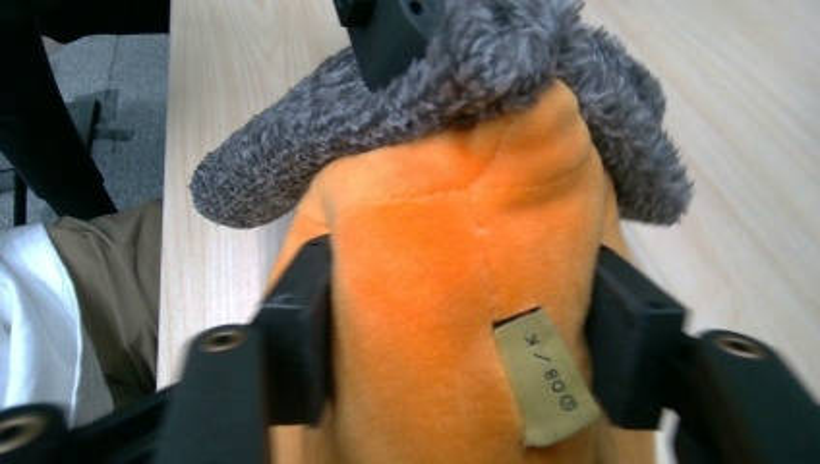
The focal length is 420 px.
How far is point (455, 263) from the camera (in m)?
0.07
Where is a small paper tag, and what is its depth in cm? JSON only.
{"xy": [559, 410], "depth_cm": 7.1}
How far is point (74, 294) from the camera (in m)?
0.27
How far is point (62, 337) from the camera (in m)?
0.26
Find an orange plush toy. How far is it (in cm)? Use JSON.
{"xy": [511, 147], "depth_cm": 6.7}
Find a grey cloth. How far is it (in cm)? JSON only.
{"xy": [507, 45], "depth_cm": 6.3}
